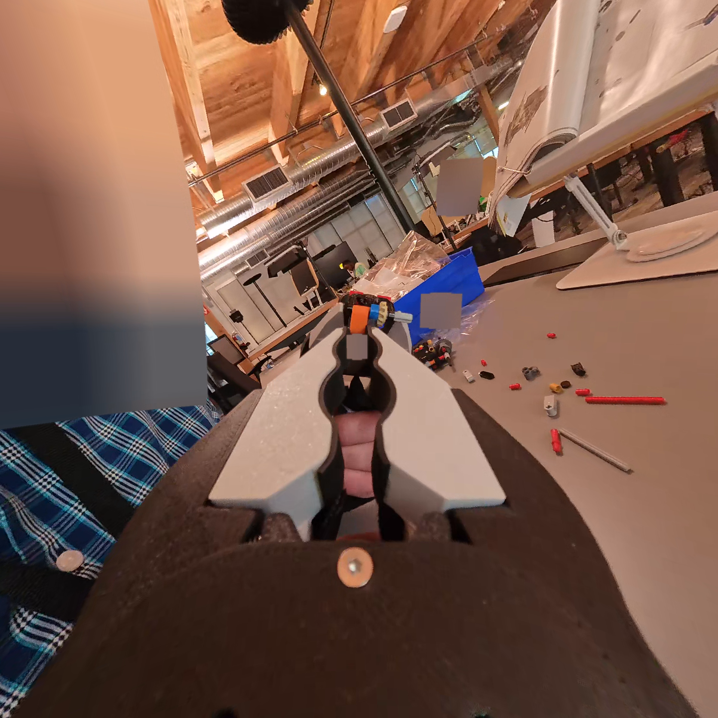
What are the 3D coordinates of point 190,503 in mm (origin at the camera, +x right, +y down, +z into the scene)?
(-35, 30, 62)

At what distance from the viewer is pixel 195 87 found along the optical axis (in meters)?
2.707

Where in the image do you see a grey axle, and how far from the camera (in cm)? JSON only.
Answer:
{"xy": [594, 450], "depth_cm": 21.2}

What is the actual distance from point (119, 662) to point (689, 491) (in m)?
0.250

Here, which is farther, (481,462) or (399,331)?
(399,331)

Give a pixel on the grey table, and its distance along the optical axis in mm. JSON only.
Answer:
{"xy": [582, 349], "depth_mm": 319}

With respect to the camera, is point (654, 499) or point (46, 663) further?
point (654, 499)

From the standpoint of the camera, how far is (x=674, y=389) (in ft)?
0.726

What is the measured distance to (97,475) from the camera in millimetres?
186

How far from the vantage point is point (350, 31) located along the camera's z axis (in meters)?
3.828

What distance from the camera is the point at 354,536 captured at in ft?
0.907

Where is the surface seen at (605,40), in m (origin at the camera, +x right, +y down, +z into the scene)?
(0.290, -0.373, 0.354)

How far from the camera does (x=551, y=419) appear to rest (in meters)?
0.264

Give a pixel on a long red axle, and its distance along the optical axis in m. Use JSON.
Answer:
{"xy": [625, 400], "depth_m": 0.232}

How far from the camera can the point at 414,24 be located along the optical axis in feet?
14.508

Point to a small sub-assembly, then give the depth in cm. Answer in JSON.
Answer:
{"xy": [433, 351], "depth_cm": 47.4}

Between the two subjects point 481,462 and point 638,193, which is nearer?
point 481,462

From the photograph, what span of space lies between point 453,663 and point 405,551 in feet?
0.047

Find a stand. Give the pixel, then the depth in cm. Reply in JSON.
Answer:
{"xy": [672, 249], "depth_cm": 36.6}

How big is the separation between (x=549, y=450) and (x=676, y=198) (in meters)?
2.152

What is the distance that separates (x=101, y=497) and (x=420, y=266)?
647mm

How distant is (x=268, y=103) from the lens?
4113mm
